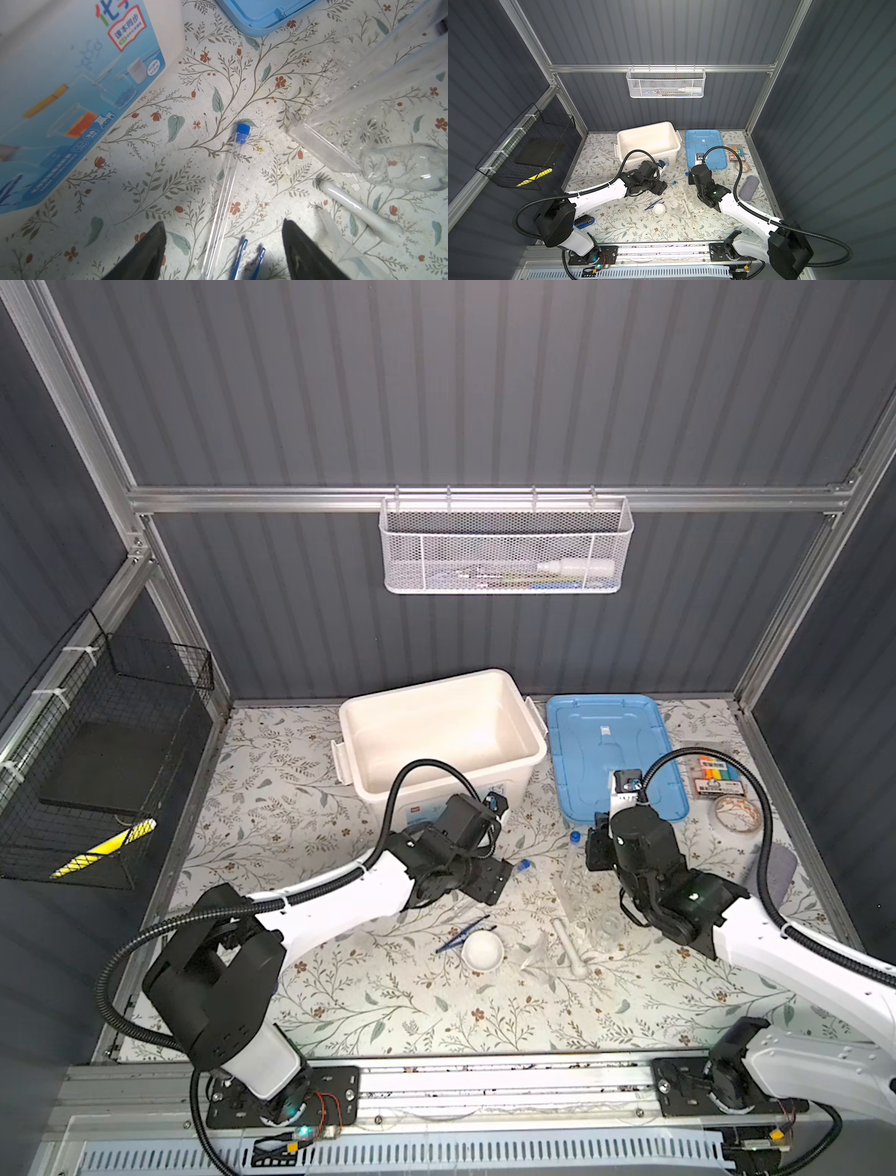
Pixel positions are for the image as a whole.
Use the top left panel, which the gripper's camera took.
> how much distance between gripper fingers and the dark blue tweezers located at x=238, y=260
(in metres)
0.102 metres
